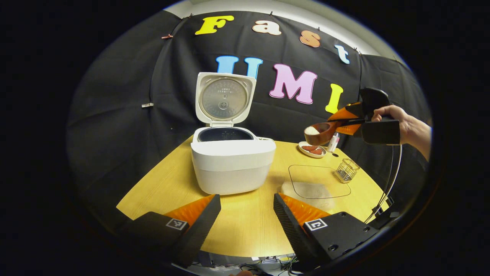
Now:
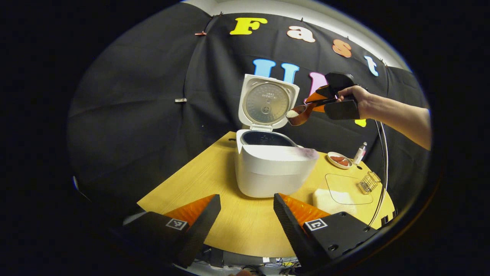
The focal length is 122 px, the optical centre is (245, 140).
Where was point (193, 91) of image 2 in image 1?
[159, 95]
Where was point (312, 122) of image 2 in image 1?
[278, 113]
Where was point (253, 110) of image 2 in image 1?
[211, 107]
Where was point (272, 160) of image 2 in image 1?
[220, 155]
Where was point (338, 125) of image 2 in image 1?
[307, 114]
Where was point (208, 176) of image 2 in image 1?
[173, 177]
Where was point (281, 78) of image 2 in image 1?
[244, 72]
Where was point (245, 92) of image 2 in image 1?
[200, 90]
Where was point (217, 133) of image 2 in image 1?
[185, 134]
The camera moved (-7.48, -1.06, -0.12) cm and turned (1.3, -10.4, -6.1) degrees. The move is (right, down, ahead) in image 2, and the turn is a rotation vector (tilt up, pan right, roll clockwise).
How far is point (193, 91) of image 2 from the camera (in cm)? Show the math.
In image 1: (159, 95)
Lens distortion: too large to triangulate
Estimated depth ~ 82.9 cm
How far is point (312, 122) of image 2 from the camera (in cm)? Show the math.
In image 1: (278, 113)
Lens distortion: too large to triangulate
Estimated depth ~ 80.6 cm
